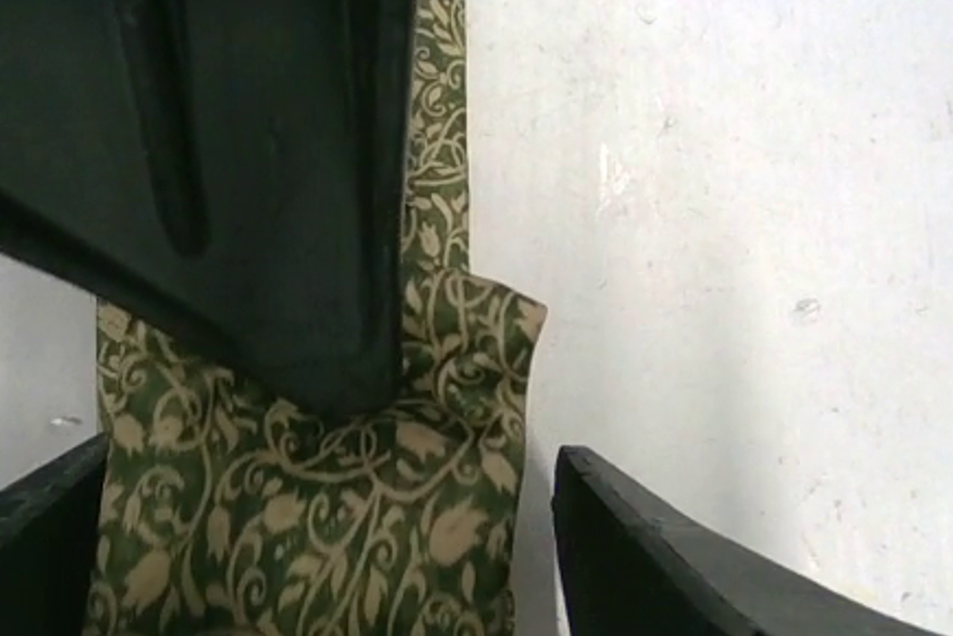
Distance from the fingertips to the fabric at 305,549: 3.7 centimetres.
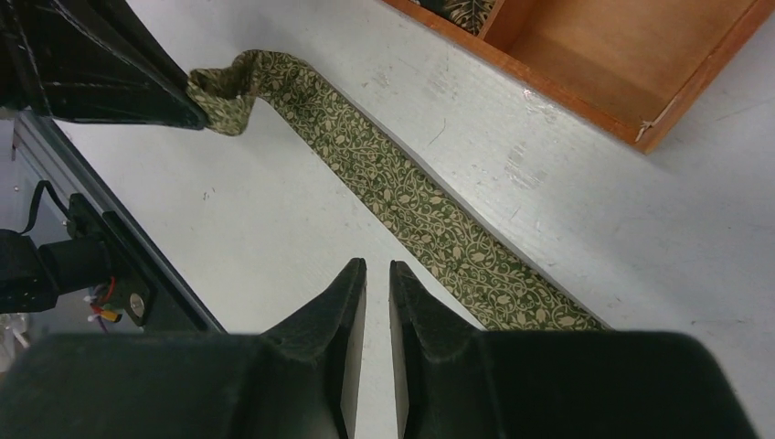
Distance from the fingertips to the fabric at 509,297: 12.1 centimetres.
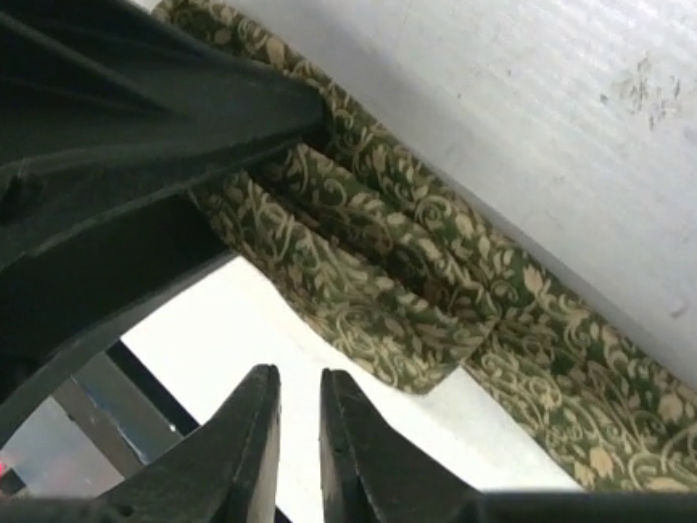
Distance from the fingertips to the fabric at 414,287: 3.3 centimetres.
